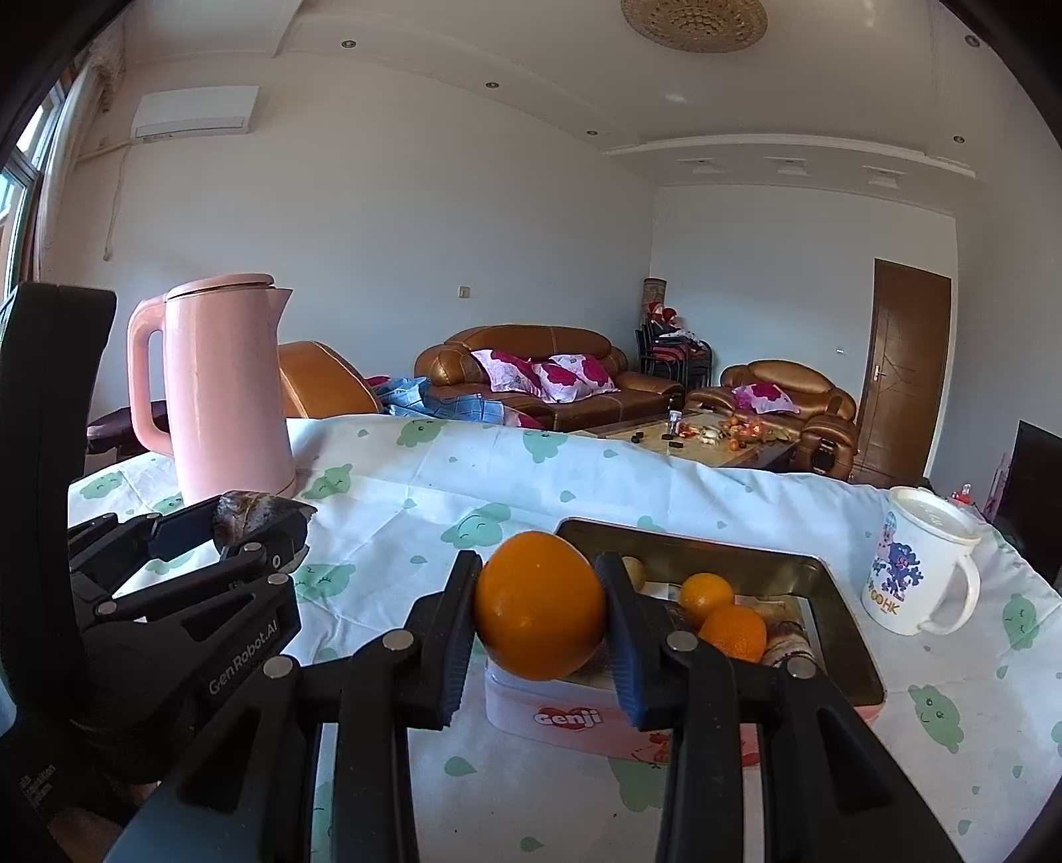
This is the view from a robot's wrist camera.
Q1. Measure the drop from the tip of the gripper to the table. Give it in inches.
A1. The drop is 4.1 in.

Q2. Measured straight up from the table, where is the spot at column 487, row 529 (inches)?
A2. It's 0.0 in up.

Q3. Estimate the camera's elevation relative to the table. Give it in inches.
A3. The camera is at 7.3 in.

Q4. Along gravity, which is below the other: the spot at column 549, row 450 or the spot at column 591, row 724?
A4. The spot at column 591, row 724 is lower.

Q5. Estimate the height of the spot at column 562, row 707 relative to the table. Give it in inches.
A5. Its height is 1.3 in.

